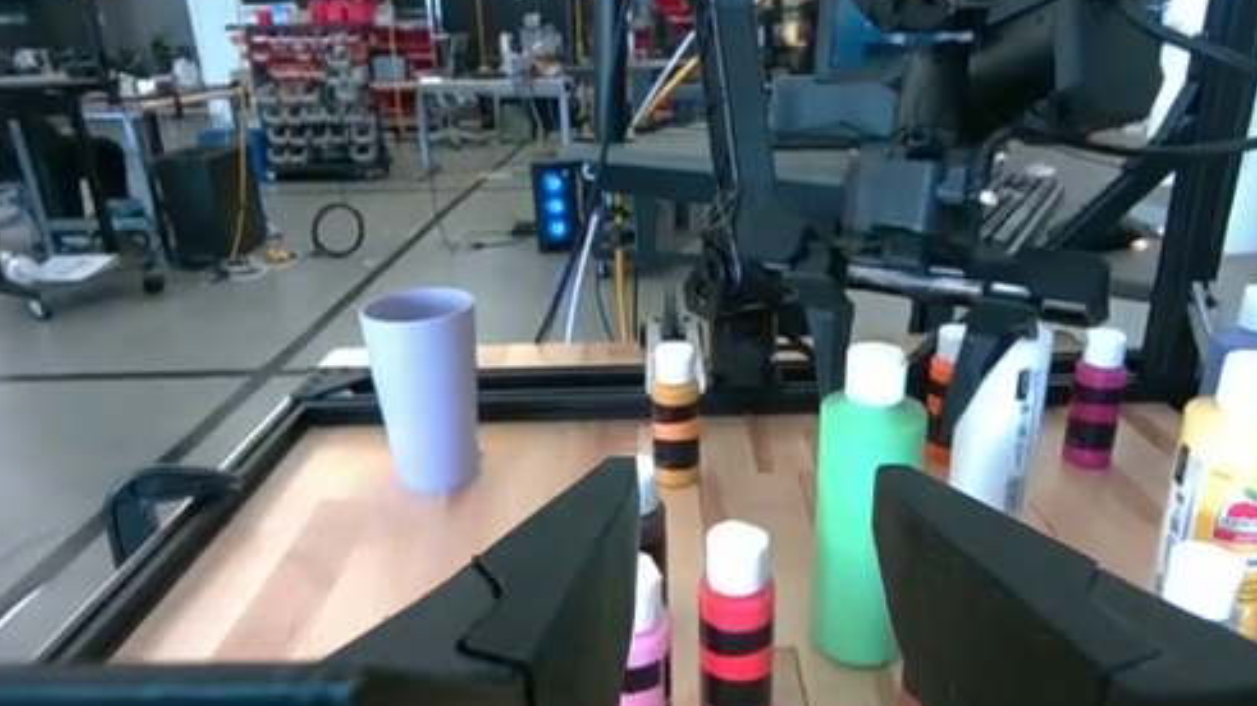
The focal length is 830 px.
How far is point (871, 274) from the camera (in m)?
0.439
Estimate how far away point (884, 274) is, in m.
0.435
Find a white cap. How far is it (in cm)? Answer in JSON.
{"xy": [736, 543], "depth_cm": 35.1}
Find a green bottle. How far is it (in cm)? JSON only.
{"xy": [871, 420], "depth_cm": 38.2}
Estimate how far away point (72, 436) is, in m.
2.455
